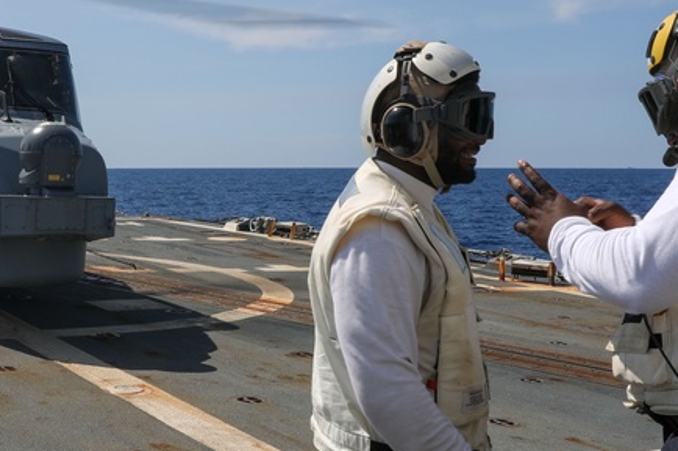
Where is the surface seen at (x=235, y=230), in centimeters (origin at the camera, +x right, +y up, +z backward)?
(-228, -10, -2334)

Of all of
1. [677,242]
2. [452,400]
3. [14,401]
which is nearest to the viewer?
[677,242]

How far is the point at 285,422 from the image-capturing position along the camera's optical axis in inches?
277

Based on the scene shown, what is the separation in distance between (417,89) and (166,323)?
814 centimetres

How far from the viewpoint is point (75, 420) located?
6.71 meters

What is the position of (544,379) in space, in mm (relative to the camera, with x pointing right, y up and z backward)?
(1670, -1282, -8969)

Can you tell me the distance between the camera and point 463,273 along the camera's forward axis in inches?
118

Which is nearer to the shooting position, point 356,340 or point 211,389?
point 356,340

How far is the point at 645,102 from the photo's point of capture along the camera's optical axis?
9.73 ft

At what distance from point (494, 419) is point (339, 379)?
4766mm

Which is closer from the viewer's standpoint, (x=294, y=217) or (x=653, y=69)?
(x=653, y=69)

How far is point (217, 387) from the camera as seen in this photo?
313 inches

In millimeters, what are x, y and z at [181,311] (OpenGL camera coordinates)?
(-1743, -951, -11701)

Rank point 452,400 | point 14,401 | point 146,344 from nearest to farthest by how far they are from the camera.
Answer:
point 452,400 < point 14,401 < point 146,344

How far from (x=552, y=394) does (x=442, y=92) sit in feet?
19.0

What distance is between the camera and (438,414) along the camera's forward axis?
273cm

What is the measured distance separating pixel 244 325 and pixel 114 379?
3.04 m

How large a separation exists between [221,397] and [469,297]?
495 cm

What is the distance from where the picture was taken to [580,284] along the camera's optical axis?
2649mm

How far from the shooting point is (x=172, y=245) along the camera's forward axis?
19519 mm

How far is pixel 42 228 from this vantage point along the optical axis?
9.94 m

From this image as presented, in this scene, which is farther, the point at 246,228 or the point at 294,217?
the point at 294,217

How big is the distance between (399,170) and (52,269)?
26.8 feet
